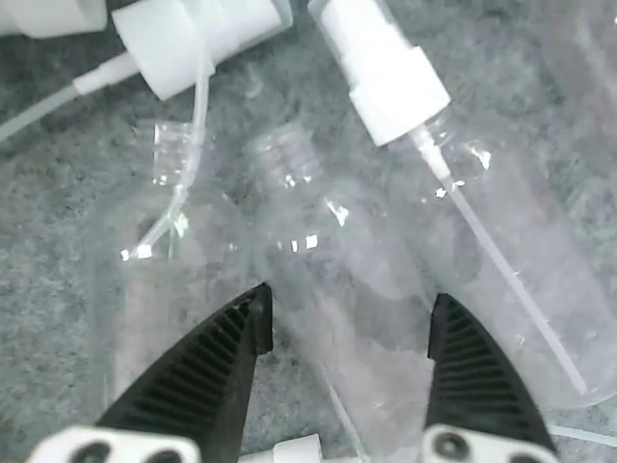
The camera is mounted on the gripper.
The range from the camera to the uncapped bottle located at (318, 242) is 14.2 cm.
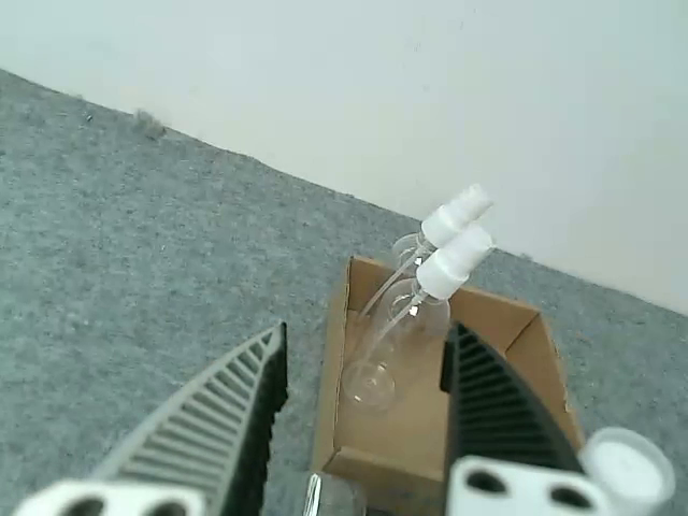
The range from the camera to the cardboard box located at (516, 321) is 35.9 cm.
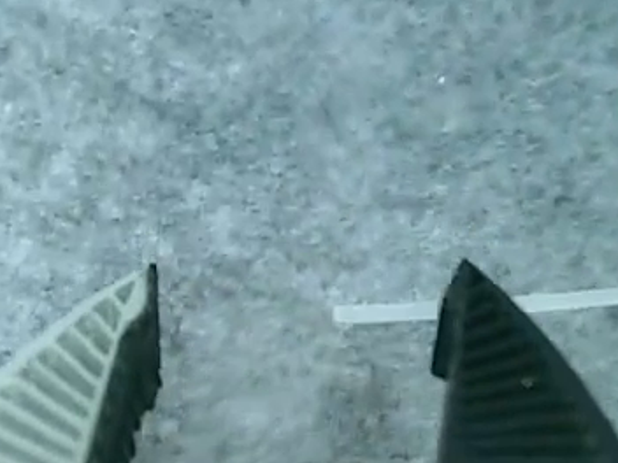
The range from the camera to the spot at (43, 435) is 9.2 cm.
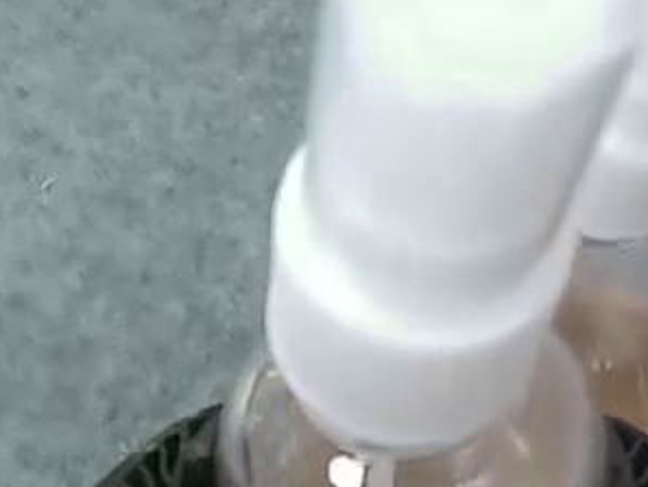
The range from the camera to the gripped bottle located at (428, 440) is 8.9 cm.
